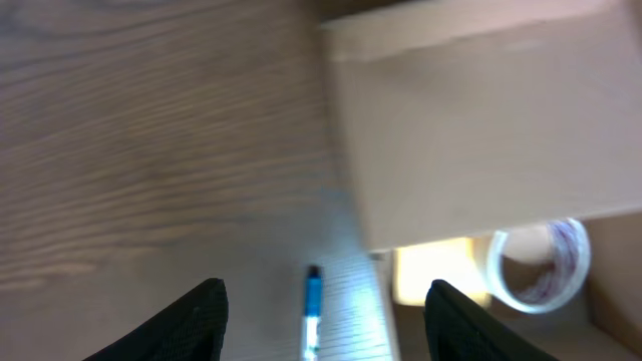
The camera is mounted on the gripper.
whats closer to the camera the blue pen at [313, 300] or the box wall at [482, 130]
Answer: the box wall
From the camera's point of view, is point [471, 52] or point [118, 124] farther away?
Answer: point [118, 124]
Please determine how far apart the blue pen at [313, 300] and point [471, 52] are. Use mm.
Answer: 243 millimeters
